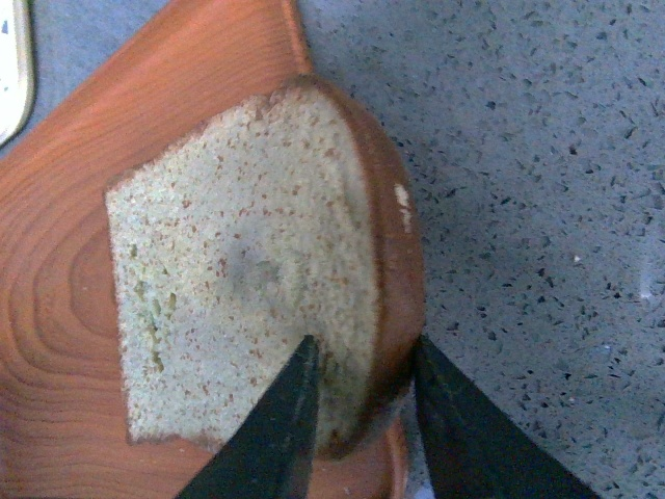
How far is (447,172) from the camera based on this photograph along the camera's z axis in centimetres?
12.5

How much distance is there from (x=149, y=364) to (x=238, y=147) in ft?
0.287

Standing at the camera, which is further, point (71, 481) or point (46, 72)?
point (46, 72)

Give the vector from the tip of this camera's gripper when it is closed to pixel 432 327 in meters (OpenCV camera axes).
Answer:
(0.022, 0.000, 0.025)

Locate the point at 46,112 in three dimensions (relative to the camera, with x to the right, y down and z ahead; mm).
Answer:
(-182, -90, 260)

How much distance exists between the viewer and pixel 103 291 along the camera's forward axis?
214 mm

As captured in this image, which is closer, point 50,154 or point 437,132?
point 437,132

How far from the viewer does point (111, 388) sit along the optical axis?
208mm

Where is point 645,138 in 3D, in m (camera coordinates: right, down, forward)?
(0.077, -0.028, 0.101)

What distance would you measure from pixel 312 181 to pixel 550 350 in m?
0.077

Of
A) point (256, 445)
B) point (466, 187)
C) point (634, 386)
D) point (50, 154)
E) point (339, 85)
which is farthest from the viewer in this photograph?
point (50, 154)

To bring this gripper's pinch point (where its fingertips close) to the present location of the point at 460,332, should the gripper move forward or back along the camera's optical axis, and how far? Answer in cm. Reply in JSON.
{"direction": "forward", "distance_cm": 2.1}

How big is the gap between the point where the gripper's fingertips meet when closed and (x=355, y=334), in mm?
11

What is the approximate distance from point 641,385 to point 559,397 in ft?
0.061

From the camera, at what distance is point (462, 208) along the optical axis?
122 mm

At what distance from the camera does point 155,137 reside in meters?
0.195

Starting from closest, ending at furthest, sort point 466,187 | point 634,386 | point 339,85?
1. point 634,386
2. point 466,187
3. point 339,85

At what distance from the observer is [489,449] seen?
0.065 m

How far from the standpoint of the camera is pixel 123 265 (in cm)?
16.3

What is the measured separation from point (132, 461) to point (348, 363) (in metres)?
0.163

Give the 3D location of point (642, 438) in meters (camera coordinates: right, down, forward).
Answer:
(0.075, 0.045, 0.100)

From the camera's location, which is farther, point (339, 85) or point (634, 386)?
point (339, 85)

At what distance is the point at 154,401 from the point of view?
0.491 ft

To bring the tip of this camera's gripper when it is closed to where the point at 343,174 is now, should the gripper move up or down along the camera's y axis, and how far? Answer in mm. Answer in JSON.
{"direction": "up", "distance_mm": 41}

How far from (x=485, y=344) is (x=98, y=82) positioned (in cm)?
22.2

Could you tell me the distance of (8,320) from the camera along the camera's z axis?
271mm

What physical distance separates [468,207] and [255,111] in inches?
2.67
